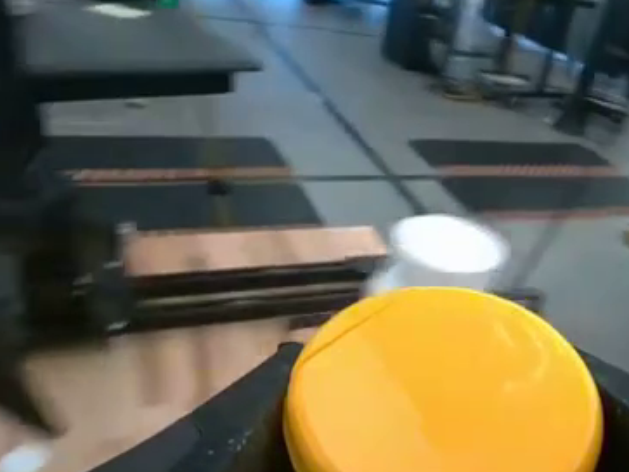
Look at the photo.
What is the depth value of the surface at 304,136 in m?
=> ~3.30 m
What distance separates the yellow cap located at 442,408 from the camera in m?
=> ~0.08 m
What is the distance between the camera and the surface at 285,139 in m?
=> ~3.22 m
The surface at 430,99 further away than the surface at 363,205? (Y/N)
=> Y
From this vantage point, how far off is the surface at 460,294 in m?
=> ~0.10 m
